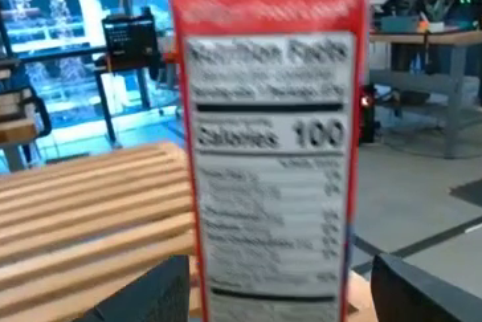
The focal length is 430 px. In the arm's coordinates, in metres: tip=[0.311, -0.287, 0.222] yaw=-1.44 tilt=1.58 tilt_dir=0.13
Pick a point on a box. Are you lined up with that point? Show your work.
Box: pixel (269, 182)
Where the gripper would land, going straight down: (292, 278)
Error right in the image ≈ -0.005 m
Error up in the image ≈ 0.001 m
Image right, in the arm's axes = (cos(yaw), sin(yaw)) = (cos(-1.44), sin(-1.44)) = (0.130, -0.991)
Image up, in the arm's axes = (-sin(yaw), cos(yaw)) = (0.991, 0.130)
Move = error right × image right + error up × image up = -0.005 × (0.130, -0.991) + 0.001 × (0.991, 0.130) = (0.000, 0.005) m
Goal = tip + move = (0.311, -0.287) + (0.000, 0.005) = (0.311, -0.282) m
Distance to move = √(0.000² + 0.005²) = 0.005 m
Lined up (within 0.02 m)? 0.005 < 0.02, so yes
